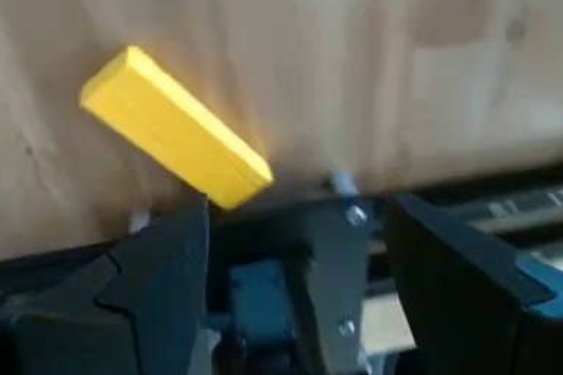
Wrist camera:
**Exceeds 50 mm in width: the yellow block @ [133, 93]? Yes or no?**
no

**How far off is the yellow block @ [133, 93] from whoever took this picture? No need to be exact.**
19 cm

